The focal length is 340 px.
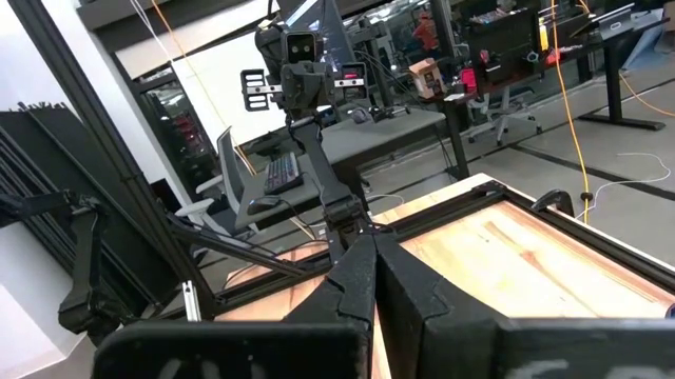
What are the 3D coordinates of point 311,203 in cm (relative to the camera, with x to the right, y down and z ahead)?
(-11.0, 4.3, 116.3)

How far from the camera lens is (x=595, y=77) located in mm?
4273

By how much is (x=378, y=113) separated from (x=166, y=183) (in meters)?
2.961

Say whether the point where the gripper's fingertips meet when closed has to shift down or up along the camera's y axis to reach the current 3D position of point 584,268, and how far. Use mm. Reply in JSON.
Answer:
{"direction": "down", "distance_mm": 105}

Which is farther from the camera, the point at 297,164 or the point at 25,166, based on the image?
the point at 25,166

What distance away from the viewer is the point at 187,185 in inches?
146.70

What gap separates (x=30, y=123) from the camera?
8.603 feet

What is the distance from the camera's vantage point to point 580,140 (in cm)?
299.5

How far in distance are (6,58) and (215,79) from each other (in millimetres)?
1607

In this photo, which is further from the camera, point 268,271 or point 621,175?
point 621,175

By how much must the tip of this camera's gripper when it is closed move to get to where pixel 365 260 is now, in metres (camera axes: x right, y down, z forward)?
(-0.005, -0.001, -0.025)

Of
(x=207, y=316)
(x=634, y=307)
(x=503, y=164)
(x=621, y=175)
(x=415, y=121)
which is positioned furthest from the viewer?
(x=503, y=164)

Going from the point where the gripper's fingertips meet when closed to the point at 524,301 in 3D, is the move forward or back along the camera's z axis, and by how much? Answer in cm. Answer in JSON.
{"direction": "forward", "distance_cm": 40.9}

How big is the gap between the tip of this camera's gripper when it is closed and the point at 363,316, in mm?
51

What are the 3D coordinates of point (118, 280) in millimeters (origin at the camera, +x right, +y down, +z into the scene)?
(-1926, 765, 2888)

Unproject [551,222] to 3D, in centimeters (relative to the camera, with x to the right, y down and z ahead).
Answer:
(40.2, 6.1, 65.9)

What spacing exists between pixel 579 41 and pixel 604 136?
874 millimetres

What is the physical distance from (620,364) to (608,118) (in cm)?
401.0

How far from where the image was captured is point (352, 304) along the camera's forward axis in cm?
6.3

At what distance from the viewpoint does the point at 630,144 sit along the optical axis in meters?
2.613

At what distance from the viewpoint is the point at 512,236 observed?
2.202 ft

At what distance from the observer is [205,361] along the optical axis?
0.116ft

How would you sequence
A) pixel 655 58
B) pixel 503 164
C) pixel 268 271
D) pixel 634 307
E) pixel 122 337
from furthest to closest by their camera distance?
pixel 655 58, pixel 503 164, pixel 268 271, pixel 634 307, pixel 122 337

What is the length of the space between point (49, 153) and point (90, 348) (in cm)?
166.7

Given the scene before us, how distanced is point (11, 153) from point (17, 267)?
1031 millimetres

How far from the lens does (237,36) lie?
347.9 centimetres

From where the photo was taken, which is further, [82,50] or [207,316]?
[82,50]
